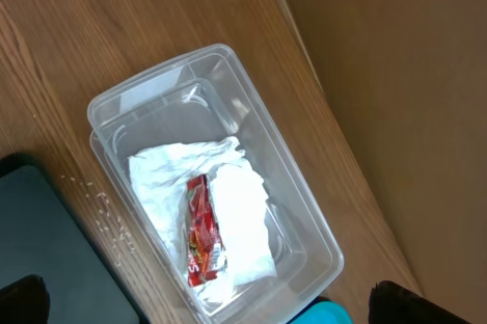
Input: Am I, at my fingertips, closer than 30 in to the red wrapper?
a: Yes
b: No
Output: a
